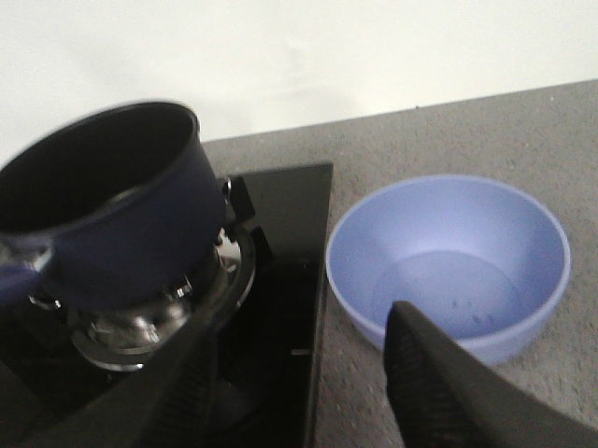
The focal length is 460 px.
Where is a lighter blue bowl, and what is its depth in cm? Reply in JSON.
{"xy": [465, 247], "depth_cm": 36.6}
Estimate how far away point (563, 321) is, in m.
0.318
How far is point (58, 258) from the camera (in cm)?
29.9
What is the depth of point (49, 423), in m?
0.351
